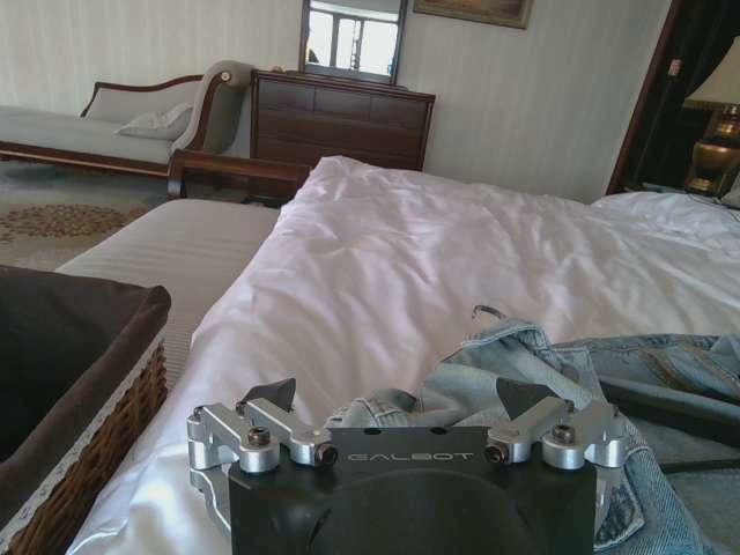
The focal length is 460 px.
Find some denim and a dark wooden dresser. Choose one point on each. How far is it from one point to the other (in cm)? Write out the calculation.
Denim: pixel (692, 370), depth: about 50.8 cm
Dark wooden dresser: pixel (309, 118), depth: about 290.0 cm
Gap in the image plane: about 137.8 cm
Depth gap = 290.0 - 50.8 = 239.2 cm
Straight-line distance = sqrt(gap in the image plane^2 + depth gap^2) = sqrt(137.8^2 + 239.2^2) = 276.1 cm
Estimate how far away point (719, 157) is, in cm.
221.3
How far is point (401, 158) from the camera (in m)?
3.02
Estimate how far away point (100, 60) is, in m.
3.14
